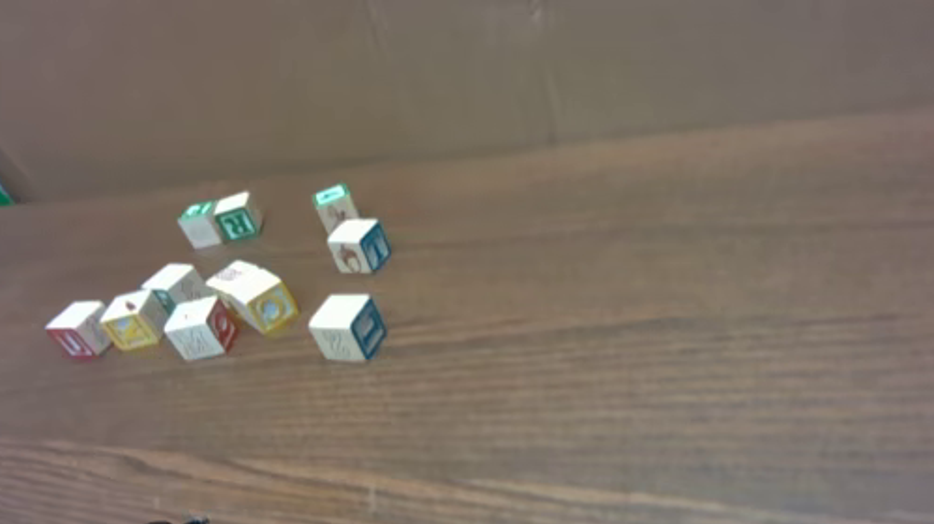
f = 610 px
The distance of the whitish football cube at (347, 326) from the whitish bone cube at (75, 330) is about 233 mm.
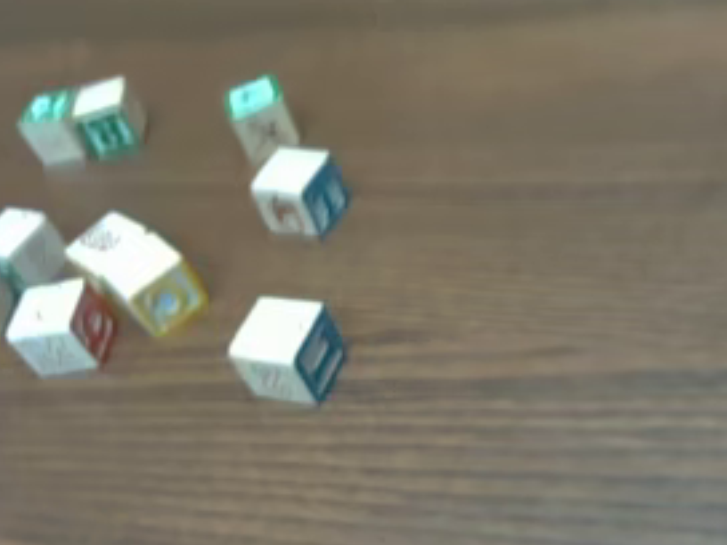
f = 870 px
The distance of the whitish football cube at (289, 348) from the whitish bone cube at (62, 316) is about 117 mm.
